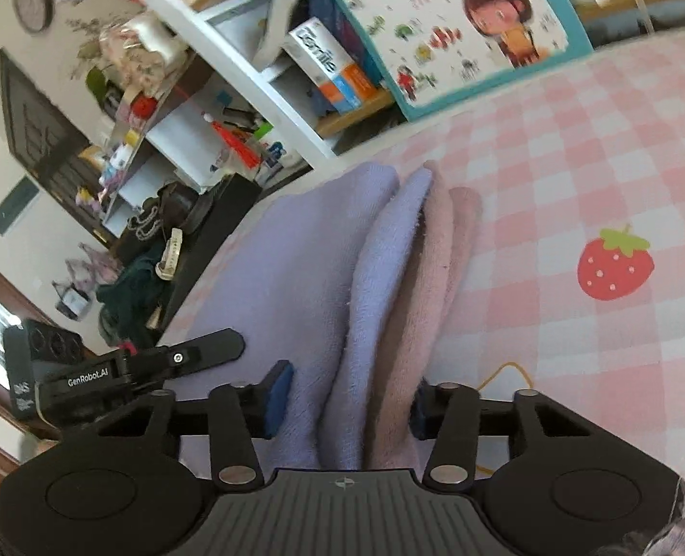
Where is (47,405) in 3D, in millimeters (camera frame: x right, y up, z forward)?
(-178, -76, 152)

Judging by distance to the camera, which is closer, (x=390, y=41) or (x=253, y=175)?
(x=390, y=41)

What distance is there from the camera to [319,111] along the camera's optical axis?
543 mm

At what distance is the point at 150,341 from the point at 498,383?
635 mm

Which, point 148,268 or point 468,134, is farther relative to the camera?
point 148,268

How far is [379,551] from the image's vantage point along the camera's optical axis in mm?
39

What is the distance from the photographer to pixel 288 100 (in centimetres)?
50.8

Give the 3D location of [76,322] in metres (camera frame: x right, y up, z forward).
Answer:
(-1.863, -0.302, 2.007)

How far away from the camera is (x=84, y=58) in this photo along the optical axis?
58.5 centimetres

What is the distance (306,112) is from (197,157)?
1.412 feet

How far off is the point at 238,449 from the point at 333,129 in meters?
0.510

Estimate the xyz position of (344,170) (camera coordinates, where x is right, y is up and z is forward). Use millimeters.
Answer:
(2, 137, 446)

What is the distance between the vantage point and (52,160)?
5.118 feet

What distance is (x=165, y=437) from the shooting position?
6.6cm

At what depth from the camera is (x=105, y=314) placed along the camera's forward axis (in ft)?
2.434

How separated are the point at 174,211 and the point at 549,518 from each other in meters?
0.698

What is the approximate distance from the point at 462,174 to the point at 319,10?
14.49 inches

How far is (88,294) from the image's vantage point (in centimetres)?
209.8

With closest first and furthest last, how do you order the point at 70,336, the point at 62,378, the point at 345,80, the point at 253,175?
the point at 62,378 → the point at 70,336 → the point at 345,80 → the point at 253,175

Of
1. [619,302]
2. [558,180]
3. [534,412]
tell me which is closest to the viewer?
[534,412]

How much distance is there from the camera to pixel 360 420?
0.120 m

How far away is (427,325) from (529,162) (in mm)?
152
